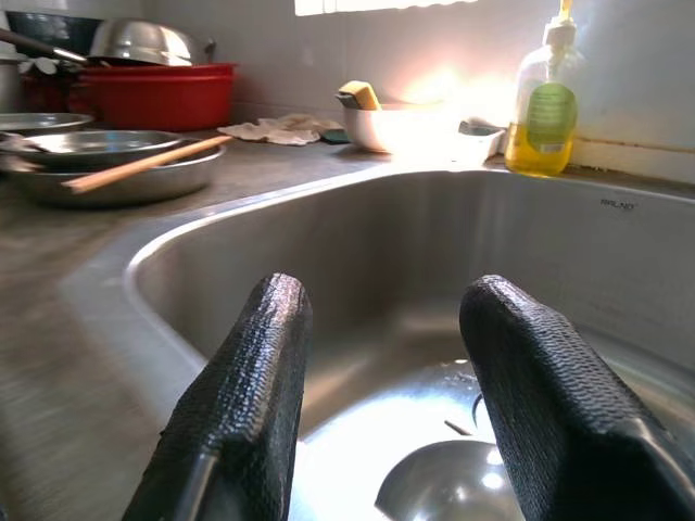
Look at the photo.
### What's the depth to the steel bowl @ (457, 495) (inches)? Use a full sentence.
The steel bowl @ (457, 495) has a depth from the camera of 11.7 in.

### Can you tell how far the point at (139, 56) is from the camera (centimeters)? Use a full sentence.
Looking through the camera, the point at (139, 56) is about 75.7 cm away.

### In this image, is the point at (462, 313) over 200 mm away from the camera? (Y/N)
N

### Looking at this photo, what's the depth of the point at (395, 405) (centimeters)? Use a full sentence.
The point at (395, 405) sits 45.0 cm from the camera.

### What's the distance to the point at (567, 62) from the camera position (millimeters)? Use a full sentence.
In camera coordinates, the point at (567, 62) has a depth of 456 mm.

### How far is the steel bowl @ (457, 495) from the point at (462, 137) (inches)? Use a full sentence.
A straight line from the steel bowl @ (457, 495) to the point at (462, 137) would be 15.5 in long.

